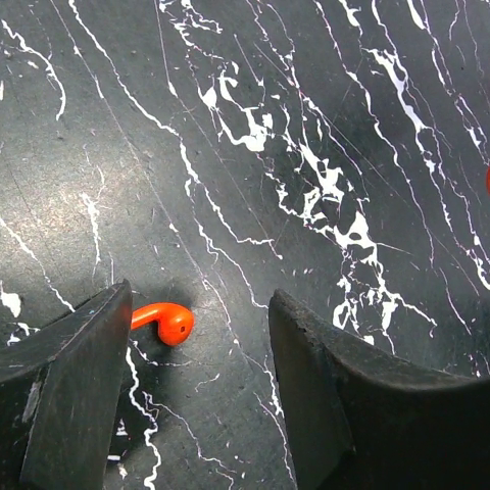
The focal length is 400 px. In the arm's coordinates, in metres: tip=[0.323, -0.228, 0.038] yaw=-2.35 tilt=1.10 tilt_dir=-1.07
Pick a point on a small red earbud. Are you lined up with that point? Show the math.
Small red earbud: pixel (175, 319)
Going straight down, the gripper lands at: (174, 299)
Error right in the picture ≈ -0.001 m
Error up in the picture ≈ -0.008 m
Picture right, in the arm's axes = (cos(yaw), sin(yaw)) = (cos(-2.35), sin(-2.35)) = (-0.703, -0.711)
Picture up, in the arm's axes = (-sin(yaw), cos(yaw)) = (0.711, -0.703)
Move = error right × picture right + error up × picture up = -0.001 × (-0.703, -0.711) + (-0.008) × (0.711, -0.703) = (-0.005, 0.006) m
New position = tip + move = (0.323, -0.228) + (-0.005, 0.006) = (0.318, -0.222) m
Distance to move = √((-0.005)² + 0.006²) = 0.008 m
Lined up (within 0.02 m)? 0.008 < 0.02, so yes
